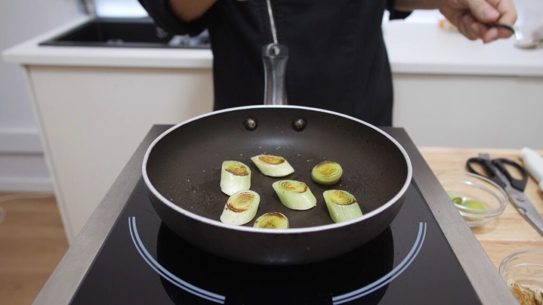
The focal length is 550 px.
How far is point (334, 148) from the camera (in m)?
0.664
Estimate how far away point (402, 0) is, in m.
0.880
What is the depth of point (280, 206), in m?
0.570
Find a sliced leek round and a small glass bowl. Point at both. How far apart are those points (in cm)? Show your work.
Sliced leek round: at (272, 166), depth ≈ 61.0 cm
Small glass bowl: at (476, 194), depth ≈ 66.3 cm
Gap across the image ≈ 24.7 cm
Depth gap = 66.3 − 61.0 = 5.3 cm
Straight-line distance = √(gap across the image² + depth gap²) = √(24.7² + 5.3²) = 25.3 cm
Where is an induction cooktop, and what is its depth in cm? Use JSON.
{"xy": [209, 278], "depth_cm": 48.0}
